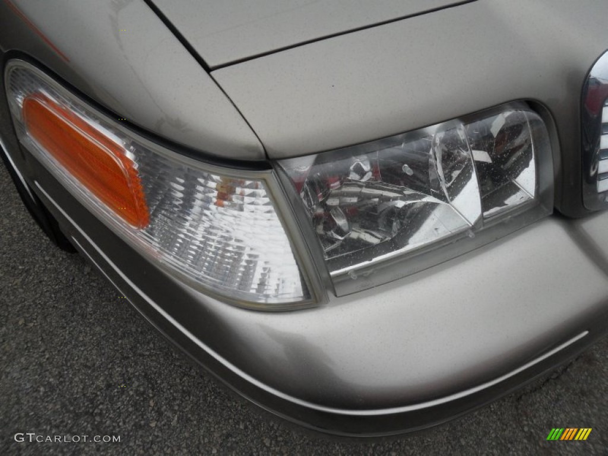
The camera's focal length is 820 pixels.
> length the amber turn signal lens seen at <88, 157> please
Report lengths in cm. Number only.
19.9
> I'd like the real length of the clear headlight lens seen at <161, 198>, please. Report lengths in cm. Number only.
40.4
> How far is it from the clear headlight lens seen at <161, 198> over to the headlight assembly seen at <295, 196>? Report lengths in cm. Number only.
15.0
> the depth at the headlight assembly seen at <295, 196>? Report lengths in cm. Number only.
87.9
